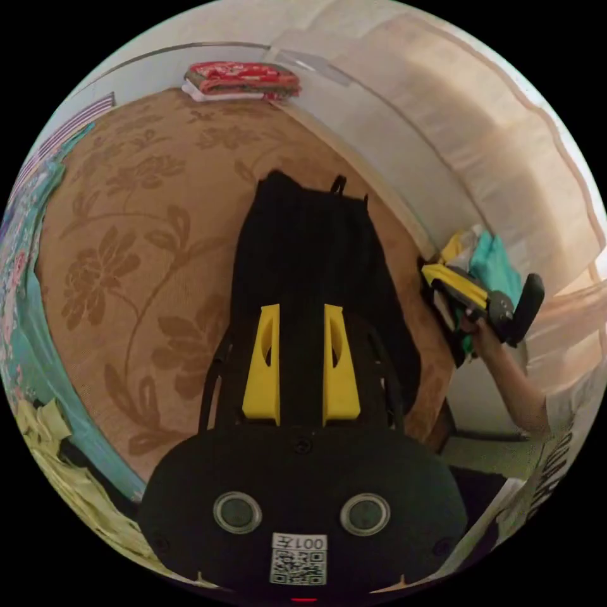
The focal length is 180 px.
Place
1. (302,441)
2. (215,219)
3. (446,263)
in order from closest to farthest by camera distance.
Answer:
(302,441), (215,219), (446,263)

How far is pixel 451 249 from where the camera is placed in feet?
1.434

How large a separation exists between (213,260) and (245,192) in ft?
0.525

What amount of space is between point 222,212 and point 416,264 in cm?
52.4

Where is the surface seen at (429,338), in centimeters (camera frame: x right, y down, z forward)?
(33.6, 7.9, 41.6)

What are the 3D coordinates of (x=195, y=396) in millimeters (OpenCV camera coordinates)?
(-149, 116, 197)

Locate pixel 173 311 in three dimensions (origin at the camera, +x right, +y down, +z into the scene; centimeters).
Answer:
(-18.6, 0.3, 21.1)

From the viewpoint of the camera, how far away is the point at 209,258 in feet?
0.807

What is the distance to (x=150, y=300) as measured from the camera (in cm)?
19.9

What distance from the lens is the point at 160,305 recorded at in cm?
20.5

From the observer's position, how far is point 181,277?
0.735 feet

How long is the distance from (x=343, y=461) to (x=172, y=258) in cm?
30.9

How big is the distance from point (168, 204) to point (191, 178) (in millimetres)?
81

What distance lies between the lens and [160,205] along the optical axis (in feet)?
0.744

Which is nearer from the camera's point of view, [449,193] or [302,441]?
[302,441]

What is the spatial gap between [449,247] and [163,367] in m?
0.755

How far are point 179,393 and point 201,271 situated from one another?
0.581 ft

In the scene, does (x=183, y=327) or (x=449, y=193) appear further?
(x=449, y=193)

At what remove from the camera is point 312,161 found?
0.395 meters

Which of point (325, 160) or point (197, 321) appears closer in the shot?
point (197, 321)

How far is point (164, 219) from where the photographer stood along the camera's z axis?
0.742 ft

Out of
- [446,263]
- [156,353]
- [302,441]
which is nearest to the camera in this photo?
[302,441]

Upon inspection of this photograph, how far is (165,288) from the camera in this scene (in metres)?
0.211
